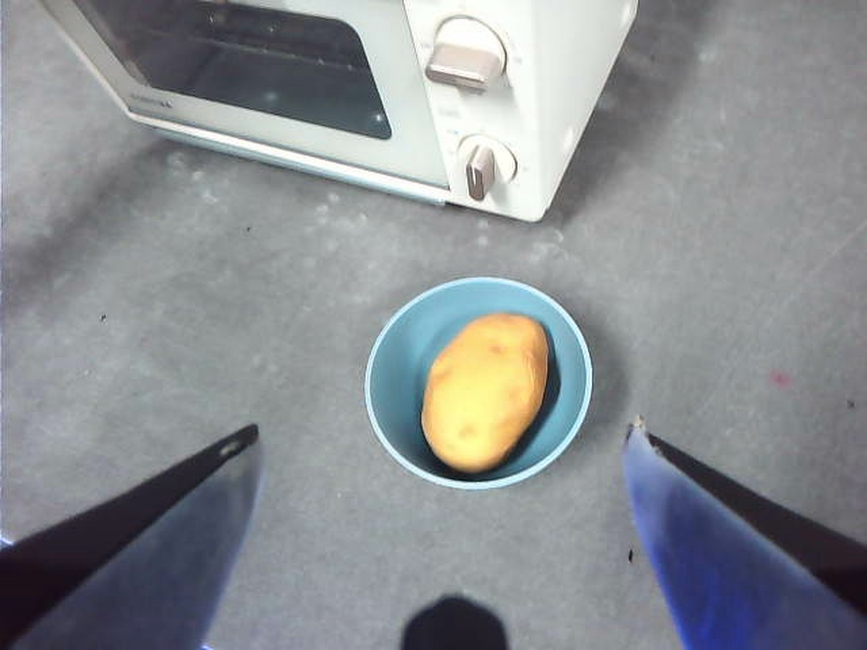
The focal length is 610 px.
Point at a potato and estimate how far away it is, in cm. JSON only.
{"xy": [489, 375], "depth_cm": 32.1}
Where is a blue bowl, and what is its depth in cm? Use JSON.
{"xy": [423, 328], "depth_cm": 36.3}
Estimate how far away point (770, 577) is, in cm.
8.5
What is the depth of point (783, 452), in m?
0.330
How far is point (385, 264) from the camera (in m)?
0.432
